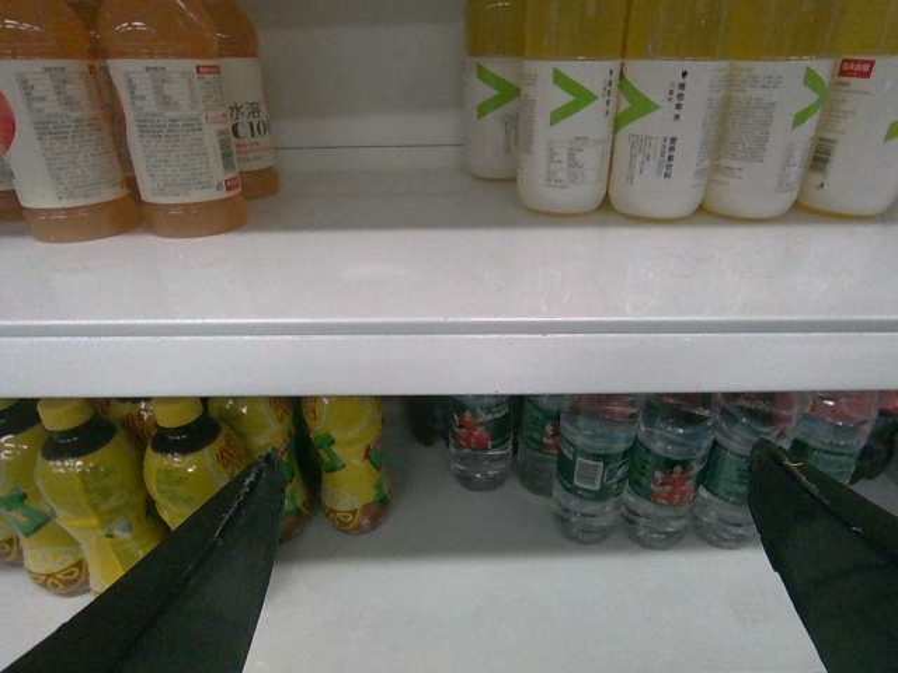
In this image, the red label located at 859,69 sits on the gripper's right.
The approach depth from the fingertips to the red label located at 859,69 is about 0.314 metres.
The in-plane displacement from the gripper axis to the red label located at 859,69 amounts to 0.240 metres to the right and 0.045 metres up.
